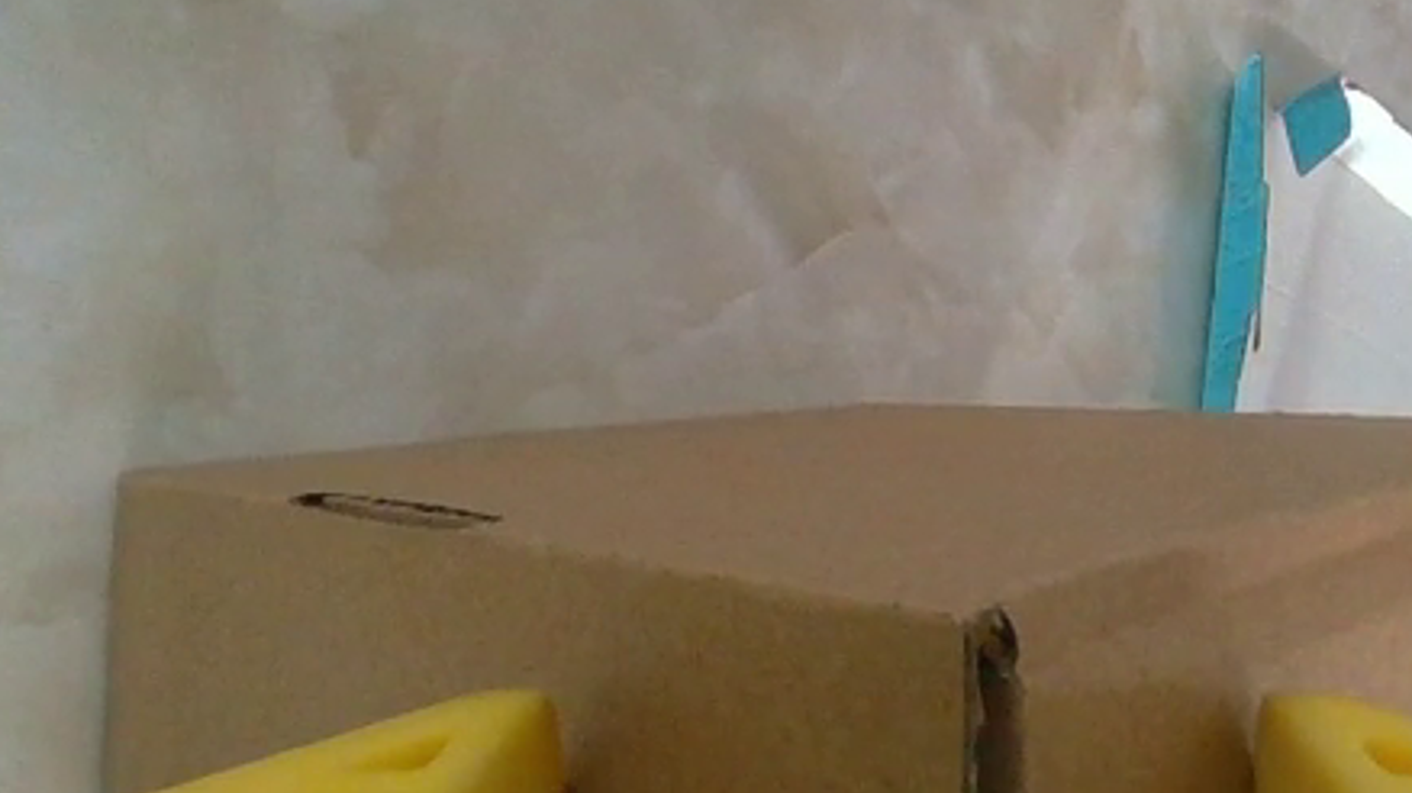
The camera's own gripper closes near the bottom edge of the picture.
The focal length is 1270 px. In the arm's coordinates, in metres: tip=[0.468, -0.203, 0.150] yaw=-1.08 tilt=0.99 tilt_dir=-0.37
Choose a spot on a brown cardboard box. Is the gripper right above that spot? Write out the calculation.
Brown cardboard box: at (907, 678)
Spot straight below the gripper: (901, 757)
Gap right in the picture: about -0.017 m
Gap up in the picture: about 0.009 m
Picture right, in the arm's axes = (cos(yaw), sin(yaw)) = (cos(-1.08), sin(-1.08)) = (0.471, -0.882)
Picture up, in the arm's axes = (-sin(yaw), cos(yaw)) = (0.882, 0.471)
Move = gap right * picture right + gap up * picture up = -0.017 * (0.471, -0.882) + 0.009 * (0.882, 0.471) = (0.000, 0.019) m
New position = tip + move = (0.468, -0.203) + (0.000, 0.019) = (0.468, -0.184) m
Length of the move = sqrt(0.000^2 + 0.019^2) = 0.019 m
Lined up (within 0.02 m)? 0.019 < 0.02, so yes
